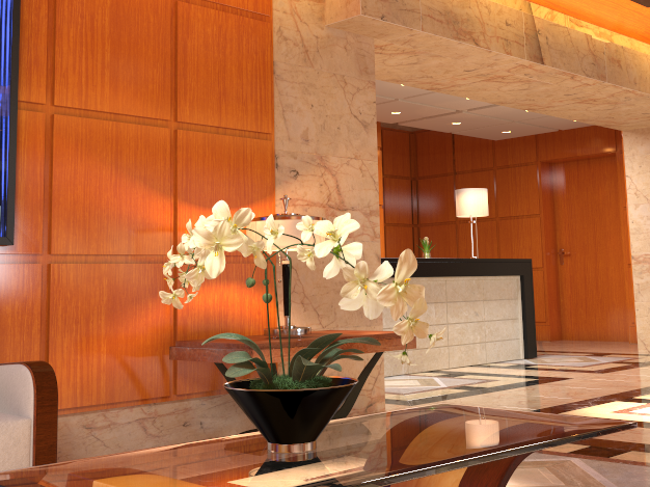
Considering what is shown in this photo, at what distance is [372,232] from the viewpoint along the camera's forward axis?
6.72m

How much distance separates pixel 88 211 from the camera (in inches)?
200

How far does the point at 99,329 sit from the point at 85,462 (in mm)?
2953

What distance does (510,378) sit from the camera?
866 cm

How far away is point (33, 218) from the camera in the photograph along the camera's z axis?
4848mm

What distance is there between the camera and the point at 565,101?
944cm

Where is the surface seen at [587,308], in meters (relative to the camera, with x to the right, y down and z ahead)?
(3.87, 0.96, 13.67)

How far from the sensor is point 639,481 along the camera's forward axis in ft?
13.6

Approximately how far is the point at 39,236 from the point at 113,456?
2814mm

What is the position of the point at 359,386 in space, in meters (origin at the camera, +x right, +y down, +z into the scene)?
(0.20, 0.83, 5.48)

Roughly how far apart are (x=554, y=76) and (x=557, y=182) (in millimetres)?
5977

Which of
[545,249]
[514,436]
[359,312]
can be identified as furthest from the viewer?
[545,249]

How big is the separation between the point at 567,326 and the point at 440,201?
2.89m

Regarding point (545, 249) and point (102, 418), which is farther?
point (545, 249)

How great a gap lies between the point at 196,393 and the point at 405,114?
631 centimetres

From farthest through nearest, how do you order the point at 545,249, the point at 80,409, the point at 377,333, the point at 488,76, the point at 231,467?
the point at 545,249 → the point at 488,76 → the point at 377,333 → the point at 80,409 → the point at 231,467

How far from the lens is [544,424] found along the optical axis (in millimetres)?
2589

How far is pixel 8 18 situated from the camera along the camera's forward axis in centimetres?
472

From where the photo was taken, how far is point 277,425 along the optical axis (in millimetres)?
2228

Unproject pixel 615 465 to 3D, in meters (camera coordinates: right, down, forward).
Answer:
(1.39, 1.06, 4.51)

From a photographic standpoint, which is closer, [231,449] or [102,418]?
[231,449]

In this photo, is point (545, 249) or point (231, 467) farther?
point (545, 249)

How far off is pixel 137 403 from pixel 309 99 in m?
2.37
